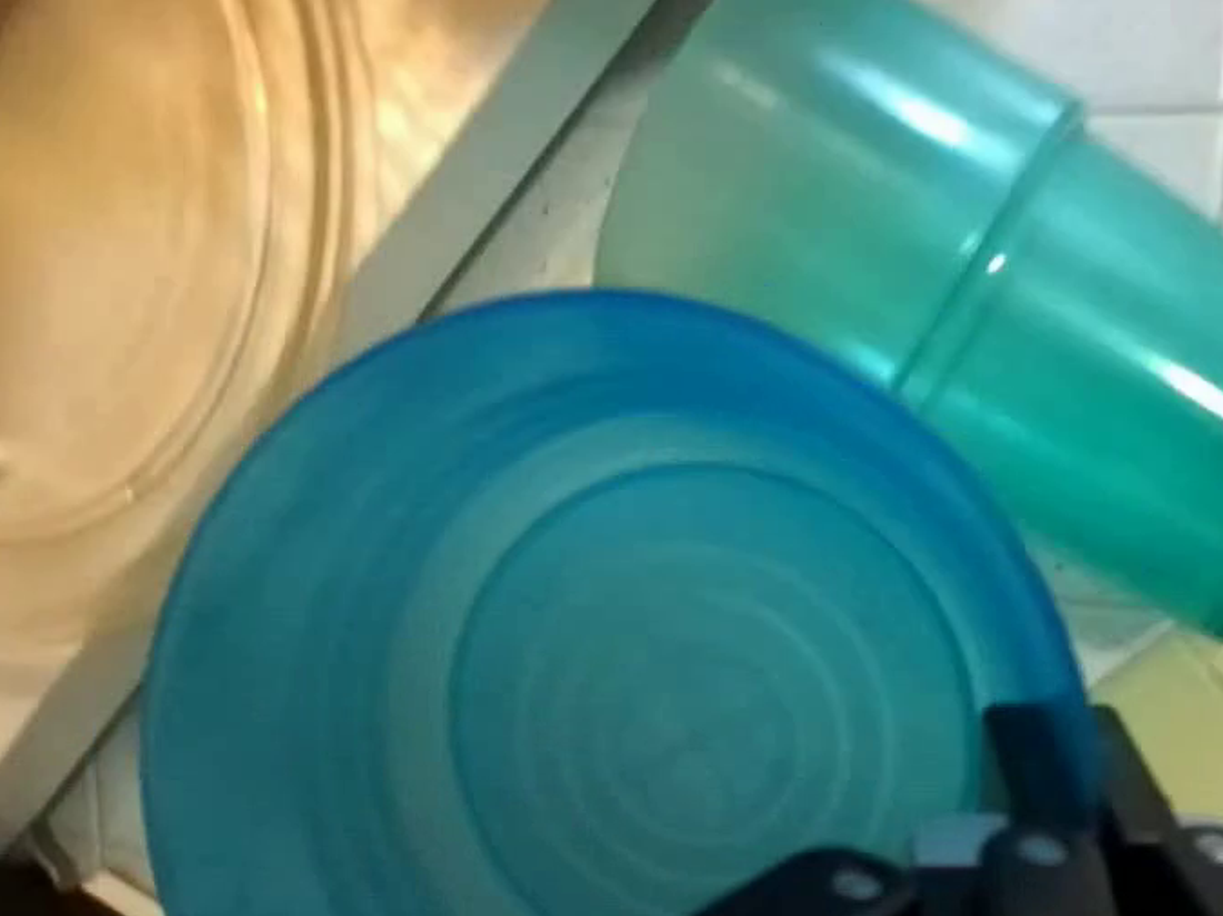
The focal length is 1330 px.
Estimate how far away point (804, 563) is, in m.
0.172
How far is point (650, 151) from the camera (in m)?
0.234
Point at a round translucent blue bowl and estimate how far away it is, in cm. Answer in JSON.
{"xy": [603, 624], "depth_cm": 17.8}
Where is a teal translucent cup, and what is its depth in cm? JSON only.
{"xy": [877, 198], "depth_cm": 22.9}
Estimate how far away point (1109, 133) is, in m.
0.290
